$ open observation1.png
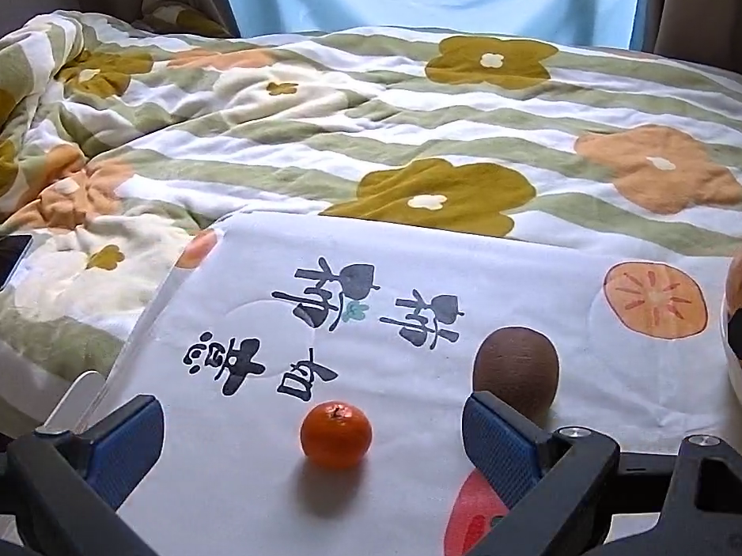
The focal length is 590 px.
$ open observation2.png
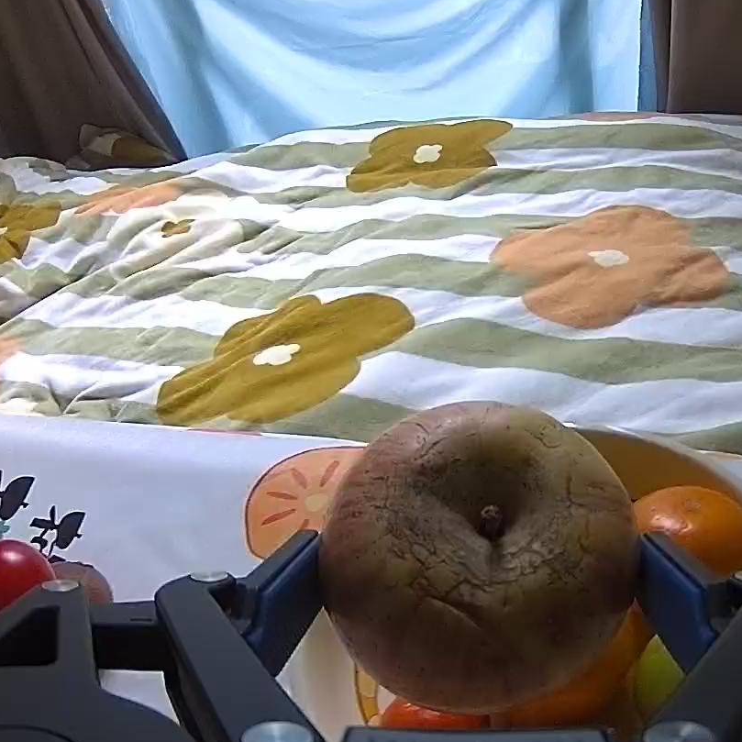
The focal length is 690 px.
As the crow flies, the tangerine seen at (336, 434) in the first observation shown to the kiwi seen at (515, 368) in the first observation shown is 4 inches.
